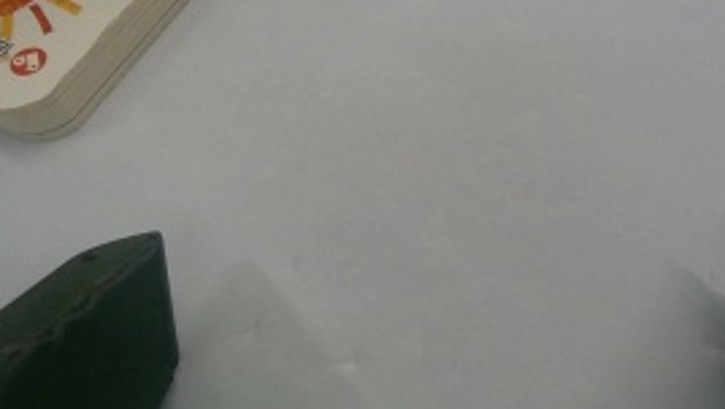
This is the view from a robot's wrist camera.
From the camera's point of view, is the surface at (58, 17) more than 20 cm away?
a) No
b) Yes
a) No
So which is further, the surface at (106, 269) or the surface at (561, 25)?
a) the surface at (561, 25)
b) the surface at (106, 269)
a) the surface at (561, 25)
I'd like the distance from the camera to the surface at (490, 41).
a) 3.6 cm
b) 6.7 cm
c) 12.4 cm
c) 12.4 cm
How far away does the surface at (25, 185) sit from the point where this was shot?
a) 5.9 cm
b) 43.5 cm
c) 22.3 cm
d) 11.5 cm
d) 11.5 cm
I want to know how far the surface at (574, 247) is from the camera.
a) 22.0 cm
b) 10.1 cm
b) 10.1 cm
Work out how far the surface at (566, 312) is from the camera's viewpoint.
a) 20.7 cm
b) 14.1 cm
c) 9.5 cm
c) 9.5 cm
